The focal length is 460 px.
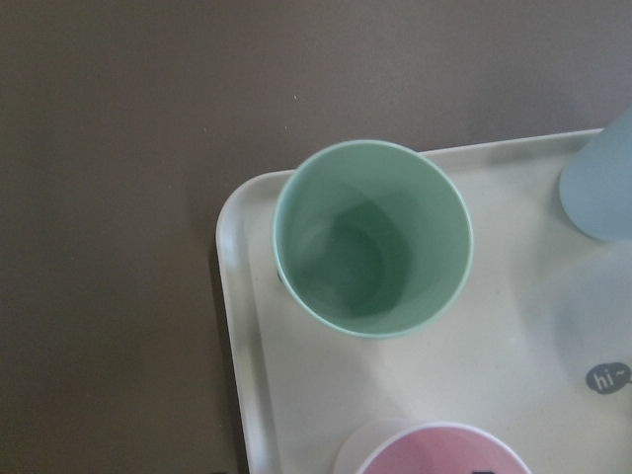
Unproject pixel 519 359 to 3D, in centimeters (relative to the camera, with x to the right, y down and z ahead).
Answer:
(11.3, 6.7, 25.5)

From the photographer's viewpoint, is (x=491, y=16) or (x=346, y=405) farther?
(x=491, y=16)

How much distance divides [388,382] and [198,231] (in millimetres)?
131

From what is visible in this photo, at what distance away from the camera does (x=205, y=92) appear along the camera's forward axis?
270 millimetres

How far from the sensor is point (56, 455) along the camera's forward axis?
0.22 metres

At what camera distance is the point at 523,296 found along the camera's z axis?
263mm

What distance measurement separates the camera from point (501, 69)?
294mm

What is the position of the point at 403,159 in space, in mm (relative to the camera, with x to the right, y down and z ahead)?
(35, -32, 185)

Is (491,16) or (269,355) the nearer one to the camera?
(269,355)

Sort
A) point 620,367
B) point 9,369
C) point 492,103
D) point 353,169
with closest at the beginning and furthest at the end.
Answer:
point 353,169 → point 9,369 → point 620,367 → point 492,103

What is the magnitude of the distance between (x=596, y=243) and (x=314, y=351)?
18.1 centimetres

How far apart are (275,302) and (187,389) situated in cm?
6.3

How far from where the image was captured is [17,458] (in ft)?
0.73

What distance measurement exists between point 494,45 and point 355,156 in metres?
0.17

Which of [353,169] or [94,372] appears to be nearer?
[353,169]

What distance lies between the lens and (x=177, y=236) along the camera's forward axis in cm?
25.2

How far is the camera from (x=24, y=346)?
233 millimetres

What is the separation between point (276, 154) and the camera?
0.27 m

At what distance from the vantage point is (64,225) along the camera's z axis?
247 mm

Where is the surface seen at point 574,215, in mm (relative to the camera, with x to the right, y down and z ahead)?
(152, -14, 271)

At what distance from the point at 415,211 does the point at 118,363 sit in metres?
0.17

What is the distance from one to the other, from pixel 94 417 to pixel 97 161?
0.445ft

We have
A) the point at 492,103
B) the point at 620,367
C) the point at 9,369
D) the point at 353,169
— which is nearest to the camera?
the point at 353,169
